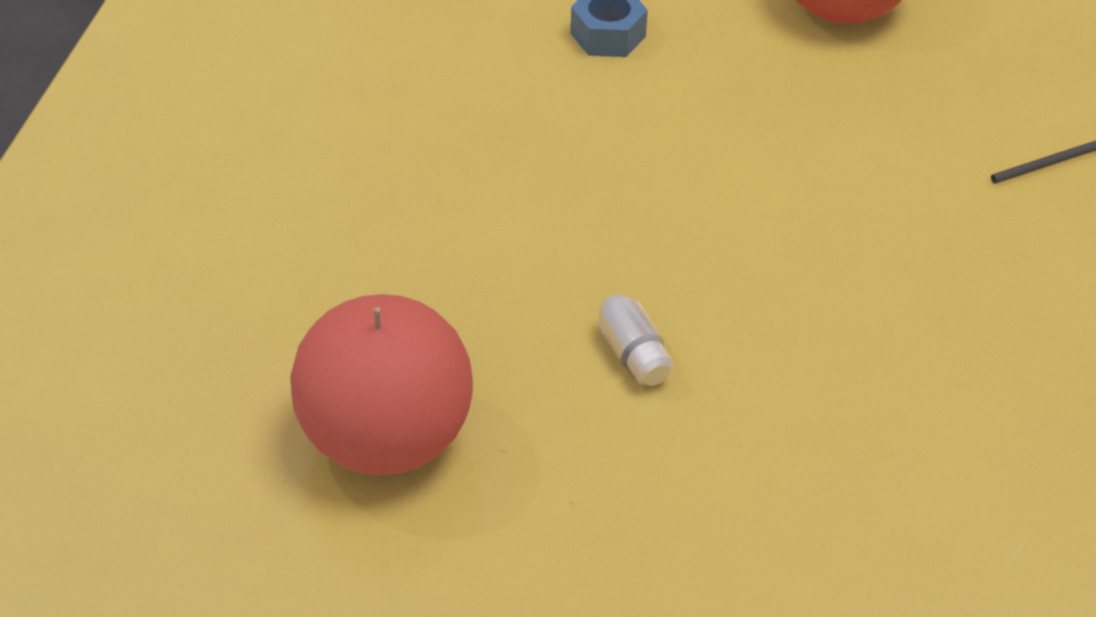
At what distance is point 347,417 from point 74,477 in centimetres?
12.0

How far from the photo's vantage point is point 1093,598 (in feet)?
2.44

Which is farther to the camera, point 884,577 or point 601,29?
point 601,29

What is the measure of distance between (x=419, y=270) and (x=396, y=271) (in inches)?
0.41

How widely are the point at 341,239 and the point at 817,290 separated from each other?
0.682ft

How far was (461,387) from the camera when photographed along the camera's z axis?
75.2 centimetres

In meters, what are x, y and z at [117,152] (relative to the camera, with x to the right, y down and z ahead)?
(-0.196, -0.071, 0.902)

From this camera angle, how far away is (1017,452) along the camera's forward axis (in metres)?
0.79

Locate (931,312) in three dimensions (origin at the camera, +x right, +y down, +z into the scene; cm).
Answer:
(16.3, 0.2, 84.3)

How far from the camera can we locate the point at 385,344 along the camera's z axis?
2.425 feet

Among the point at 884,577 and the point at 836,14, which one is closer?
the point at 884,577

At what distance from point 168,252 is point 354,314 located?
14.5 centimetres

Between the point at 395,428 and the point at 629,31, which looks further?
the point at 629,31

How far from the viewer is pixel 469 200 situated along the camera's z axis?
88.4 cm

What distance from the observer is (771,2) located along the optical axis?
982 millimetres

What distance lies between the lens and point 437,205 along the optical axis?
88.2cm

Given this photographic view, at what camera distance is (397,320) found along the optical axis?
748 millimetres
